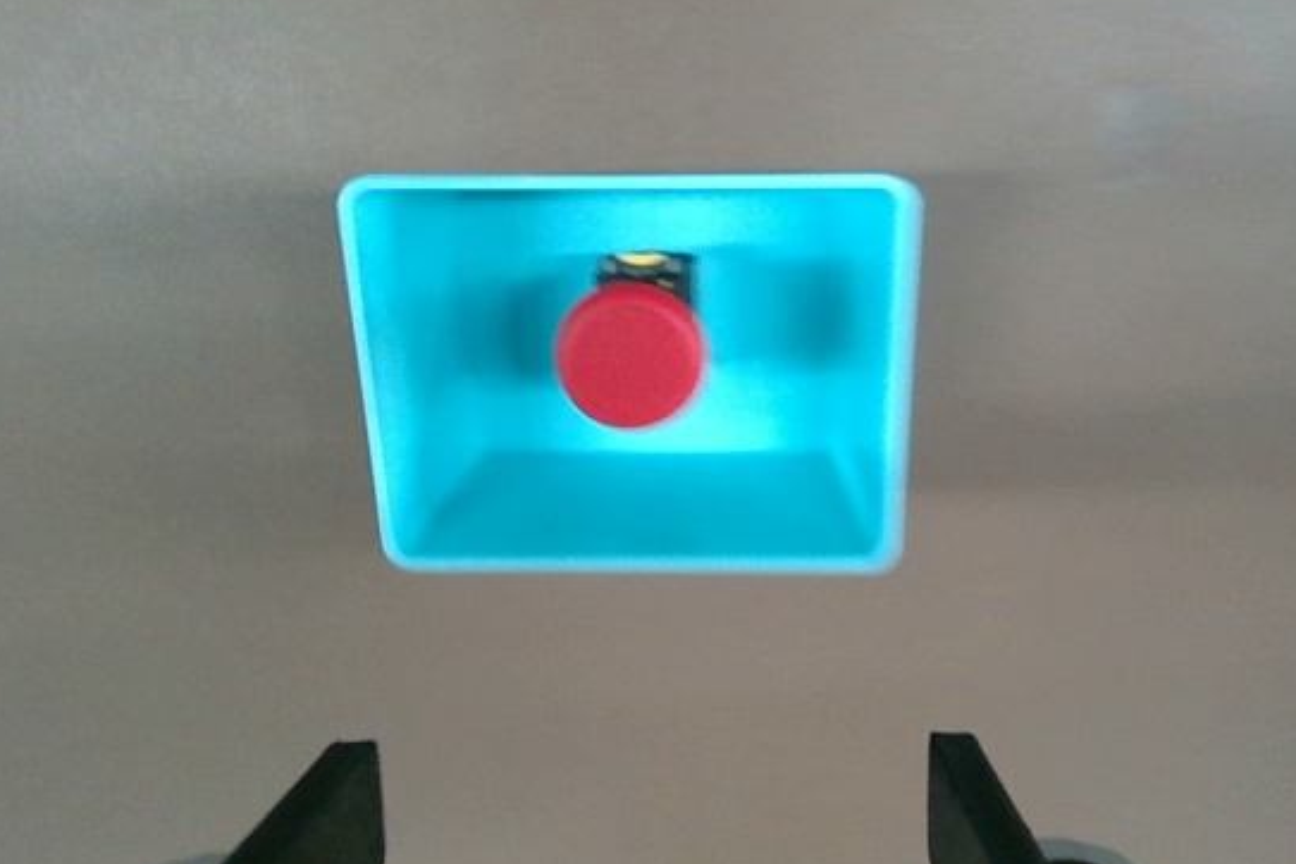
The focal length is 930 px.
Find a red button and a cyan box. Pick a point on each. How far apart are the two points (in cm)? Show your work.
Red button: at (628, 344), depth ≈ 22.4 cm
Cyan box: at (776, 471), depth ≈ 30.8 cm
Offset across the image ≈ 5.5 cm
Depth offset = 30.8 − 22.4 = 8.4 cm
Total distance = √(offset across the image² + depth offset²) = √(5.5² + 8.4²) = 10.0 cm
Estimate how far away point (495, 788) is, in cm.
36.1
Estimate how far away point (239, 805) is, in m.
0.364
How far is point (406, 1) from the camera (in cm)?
27.4
